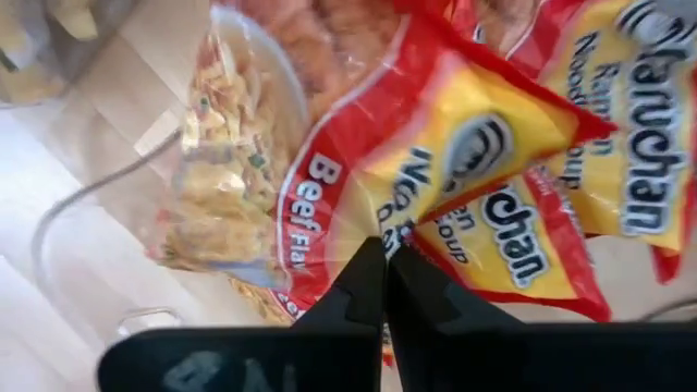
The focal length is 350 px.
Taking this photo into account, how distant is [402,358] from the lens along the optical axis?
8.1 cm

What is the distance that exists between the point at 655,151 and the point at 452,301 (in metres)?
0.120

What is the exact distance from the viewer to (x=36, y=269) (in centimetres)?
26.0

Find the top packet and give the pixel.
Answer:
(326, 218)

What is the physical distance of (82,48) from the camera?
0.208 meters

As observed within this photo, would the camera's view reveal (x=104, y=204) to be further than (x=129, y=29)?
Yes

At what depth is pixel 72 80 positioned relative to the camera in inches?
8.64

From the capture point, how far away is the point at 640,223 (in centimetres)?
13.6

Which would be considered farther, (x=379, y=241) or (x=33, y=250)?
(x=33, y=250)

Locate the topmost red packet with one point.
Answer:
[359,163]

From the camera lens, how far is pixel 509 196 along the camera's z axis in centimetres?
13.7

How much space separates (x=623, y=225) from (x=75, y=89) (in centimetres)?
30.7

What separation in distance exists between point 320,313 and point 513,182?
0.338ft

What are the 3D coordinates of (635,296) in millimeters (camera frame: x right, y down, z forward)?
(181, 64, 222)

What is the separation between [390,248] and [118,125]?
8.55 inches

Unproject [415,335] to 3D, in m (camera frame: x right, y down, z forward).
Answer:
(0.013, 0.028, 0.070)

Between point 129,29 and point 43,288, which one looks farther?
point 43,288

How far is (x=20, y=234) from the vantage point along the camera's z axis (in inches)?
10.00

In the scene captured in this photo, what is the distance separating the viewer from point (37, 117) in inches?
9.13
